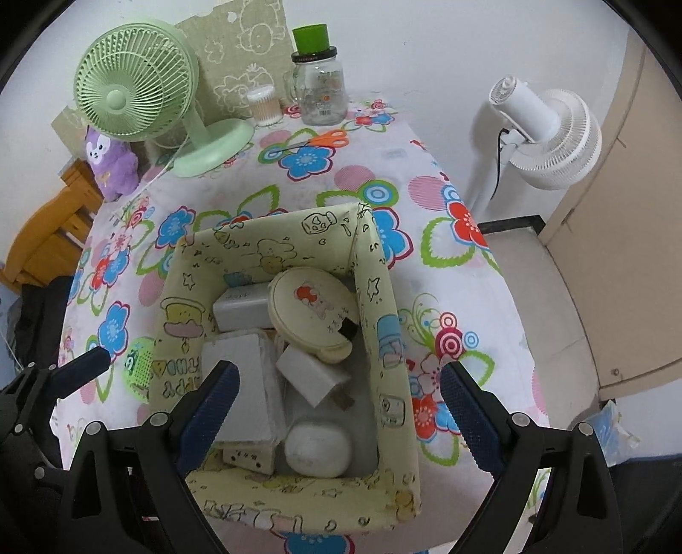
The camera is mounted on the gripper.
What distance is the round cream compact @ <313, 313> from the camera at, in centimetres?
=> Roughly 19.6cm
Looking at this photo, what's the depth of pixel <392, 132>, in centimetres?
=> Roughly 36.8cm
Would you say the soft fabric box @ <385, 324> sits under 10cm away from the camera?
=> No
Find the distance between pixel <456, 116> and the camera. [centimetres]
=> Roughly 53.6cm
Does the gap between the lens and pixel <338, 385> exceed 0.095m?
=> Yes
